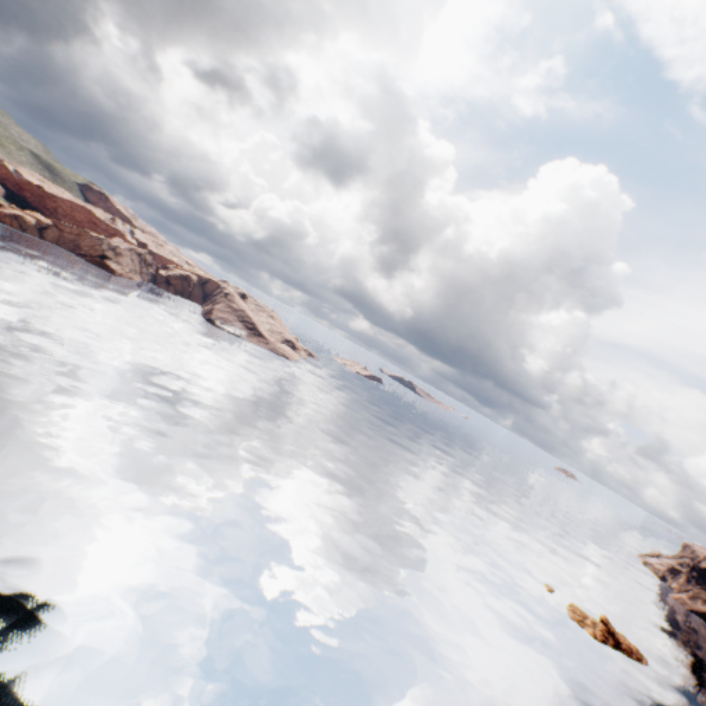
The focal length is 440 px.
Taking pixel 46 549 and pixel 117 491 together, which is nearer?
pixel 46 549

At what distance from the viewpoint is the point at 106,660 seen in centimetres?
2234

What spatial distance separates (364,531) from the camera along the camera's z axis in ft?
164

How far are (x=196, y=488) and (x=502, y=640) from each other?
32.5 m

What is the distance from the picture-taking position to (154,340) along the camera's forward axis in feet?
266

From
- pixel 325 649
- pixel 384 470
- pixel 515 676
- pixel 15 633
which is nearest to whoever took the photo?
pixel 15 633

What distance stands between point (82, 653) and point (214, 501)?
18497 mm

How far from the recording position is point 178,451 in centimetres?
4603

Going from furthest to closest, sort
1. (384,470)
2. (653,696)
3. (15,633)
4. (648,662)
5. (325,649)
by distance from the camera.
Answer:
(384,470) → (648,662) → (653,696) → (325,649) → (15,633)

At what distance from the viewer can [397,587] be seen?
4237 centimetres

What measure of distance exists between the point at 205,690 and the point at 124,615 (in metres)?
5.98

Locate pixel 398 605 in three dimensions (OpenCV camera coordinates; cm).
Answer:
(418, 2218, 3950)

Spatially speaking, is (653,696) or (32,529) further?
(653,696)

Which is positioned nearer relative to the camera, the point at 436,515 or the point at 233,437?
the point at 233,437

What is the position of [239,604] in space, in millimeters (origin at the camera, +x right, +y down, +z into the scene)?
(-7343, 16495, 30120)

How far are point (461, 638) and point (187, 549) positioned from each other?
25033mm

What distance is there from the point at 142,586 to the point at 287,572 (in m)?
11.8

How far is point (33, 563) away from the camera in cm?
2543

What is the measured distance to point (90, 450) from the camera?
1512 inches

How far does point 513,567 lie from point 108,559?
55514 millimetres

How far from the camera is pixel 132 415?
159ft

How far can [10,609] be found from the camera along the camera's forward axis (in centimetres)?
2244

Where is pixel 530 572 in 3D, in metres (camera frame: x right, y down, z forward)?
(26.73, 32.74, 65.87)
